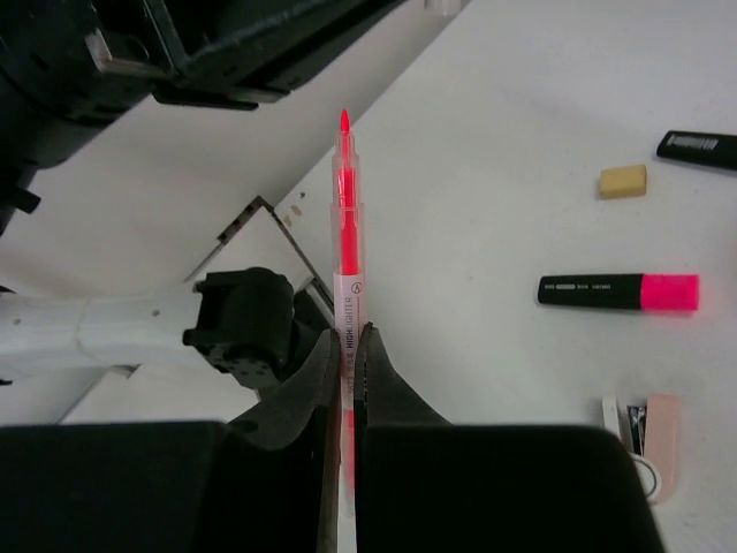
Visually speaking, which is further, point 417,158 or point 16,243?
point 16,243

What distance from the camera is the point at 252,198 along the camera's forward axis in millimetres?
676

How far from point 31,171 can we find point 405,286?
1.040ft

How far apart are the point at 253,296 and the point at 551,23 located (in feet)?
1.460

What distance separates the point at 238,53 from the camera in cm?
12.9

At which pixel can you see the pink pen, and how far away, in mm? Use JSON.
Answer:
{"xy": [344, 219], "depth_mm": 125}

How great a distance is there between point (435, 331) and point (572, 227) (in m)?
0.146

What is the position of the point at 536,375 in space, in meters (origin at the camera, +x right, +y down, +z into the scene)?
(0.124, 0.072, 0.341)

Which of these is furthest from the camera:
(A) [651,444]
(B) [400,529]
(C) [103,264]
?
(C) [103,264]

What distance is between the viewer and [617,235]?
1.160ft

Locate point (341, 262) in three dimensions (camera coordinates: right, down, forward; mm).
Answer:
(-8, -5, 131)

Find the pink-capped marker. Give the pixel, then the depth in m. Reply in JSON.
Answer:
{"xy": [620, 292], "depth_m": 0.319}

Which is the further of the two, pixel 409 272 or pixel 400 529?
pixel 409 272

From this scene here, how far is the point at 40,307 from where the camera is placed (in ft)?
1.235

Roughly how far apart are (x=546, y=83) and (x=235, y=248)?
1.482ft

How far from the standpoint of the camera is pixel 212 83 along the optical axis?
0.456 ft

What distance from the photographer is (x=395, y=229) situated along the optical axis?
497mm

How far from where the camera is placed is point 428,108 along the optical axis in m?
0.558

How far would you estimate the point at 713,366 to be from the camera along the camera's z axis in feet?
0.925
